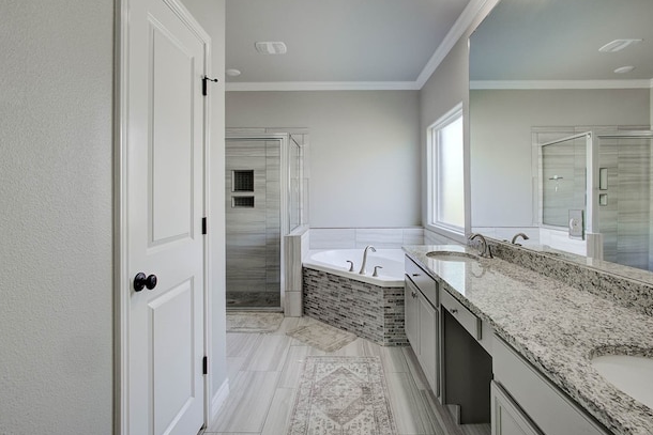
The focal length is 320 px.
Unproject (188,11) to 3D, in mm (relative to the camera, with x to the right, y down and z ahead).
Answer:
(-644, -970, 1526)

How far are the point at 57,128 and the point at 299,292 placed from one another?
107 inches

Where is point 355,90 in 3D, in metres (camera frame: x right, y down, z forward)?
(0.38, -1.62, 4.09)

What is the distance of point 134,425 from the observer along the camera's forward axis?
44.2 inches

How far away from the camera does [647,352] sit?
0.80 meters

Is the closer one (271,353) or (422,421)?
(422,421)

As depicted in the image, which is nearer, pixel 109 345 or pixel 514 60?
pixel 109 345

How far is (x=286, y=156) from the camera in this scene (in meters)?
3.56

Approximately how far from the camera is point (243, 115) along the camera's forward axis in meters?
4.21

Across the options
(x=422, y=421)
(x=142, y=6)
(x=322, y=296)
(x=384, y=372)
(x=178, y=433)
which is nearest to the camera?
(x=142, y=6)

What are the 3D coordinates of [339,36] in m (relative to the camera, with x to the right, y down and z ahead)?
(0.13, -1.65, 2.93)

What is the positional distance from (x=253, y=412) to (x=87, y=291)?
4.30 feet

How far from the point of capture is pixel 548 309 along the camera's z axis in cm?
110

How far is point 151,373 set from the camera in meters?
1.24

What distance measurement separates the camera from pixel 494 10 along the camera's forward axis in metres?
2.07

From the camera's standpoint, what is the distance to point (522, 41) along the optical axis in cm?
179

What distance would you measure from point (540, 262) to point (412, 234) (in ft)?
7.87

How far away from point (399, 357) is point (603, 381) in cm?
194

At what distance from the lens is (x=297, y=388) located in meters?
2.07

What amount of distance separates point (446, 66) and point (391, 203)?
1704mm

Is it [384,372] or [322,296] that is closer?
[384,372]

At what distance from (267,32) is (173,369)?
2.73 meters

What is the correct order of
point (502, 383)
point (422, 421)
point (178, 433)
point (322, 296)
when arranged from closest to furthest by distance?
point (502, 383), point (178, 433), point (422, 421), point (322, 296)
